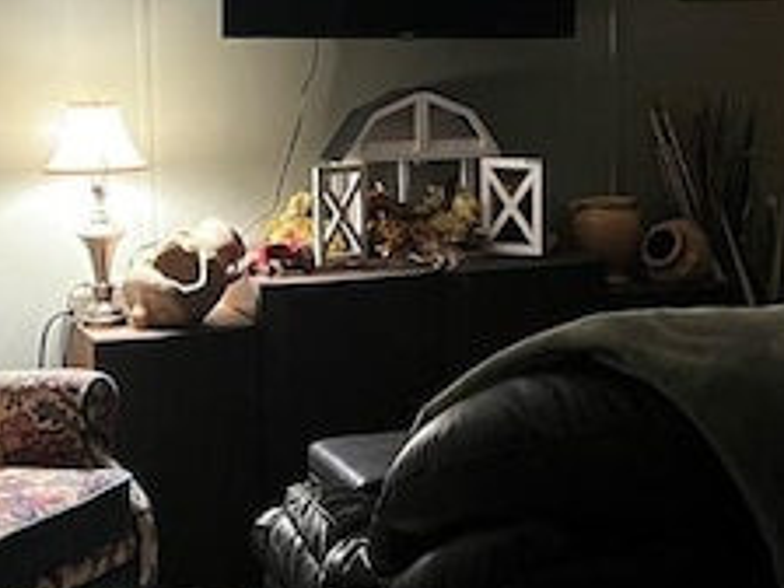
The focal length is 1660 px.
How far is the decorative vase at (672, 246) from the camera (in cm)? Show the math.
Endpoints: (638, 254), (712, 255)
Actual size ≈ 20.7 cm
Apparent size = sqrt((712 - 638)^2 + (255 - 254)^2) = 74 px
Depth = focal length * actual size / apparent size = 1660 * 20.7 / 74 = 464.4 cm
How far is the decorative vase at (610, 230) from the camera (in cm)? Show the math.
Endpoints: (612, 194), (612, 275)
Actual size ≈ 22.2 cm
Apparent size = 275 - 194 = 81 px
Depth = focal length * actual size / apparent size = 1660 * 22.2 / 81 = 455.0 cm
